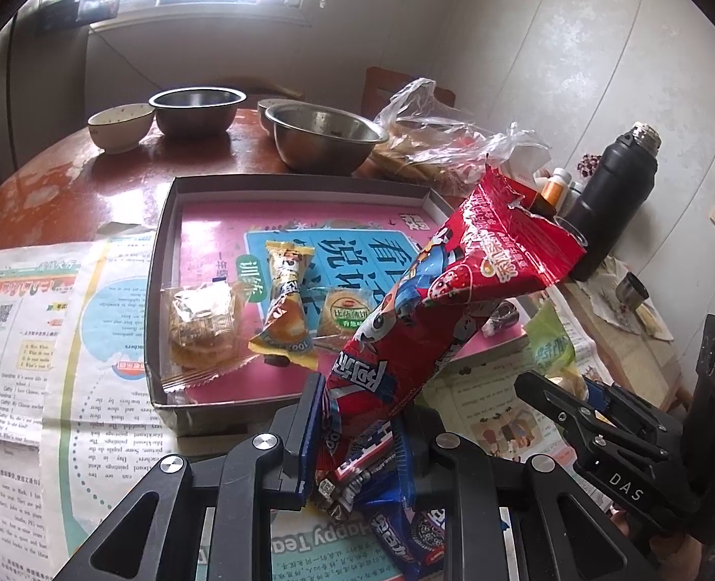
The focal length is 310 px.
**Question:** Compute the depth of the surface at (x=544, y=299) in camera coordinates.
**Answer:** ~0.348 metres

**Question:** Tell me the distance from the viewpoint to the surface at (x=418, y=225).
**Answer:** ~0.356 metres

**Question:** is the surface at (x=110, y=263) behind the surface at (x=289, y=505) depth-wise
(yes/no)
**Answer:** yes

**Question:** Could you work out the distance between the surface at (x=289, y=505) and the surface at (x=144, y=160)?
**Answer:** ~0.454 metres

